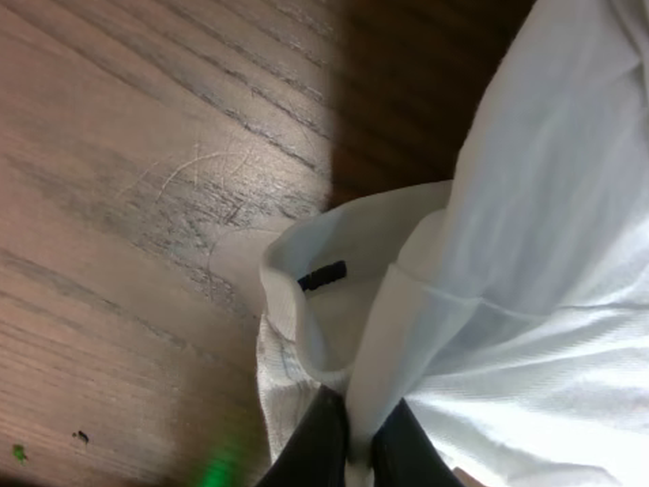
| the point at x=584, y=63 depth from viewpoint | 10 centimetres |
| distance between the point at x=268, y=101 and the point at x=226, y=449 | 14 centimetres |
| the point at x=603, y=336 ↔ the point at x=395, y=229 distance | 7 centimetres |
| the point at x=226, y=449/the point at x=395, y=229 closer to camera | the point at x=395, y=229 |
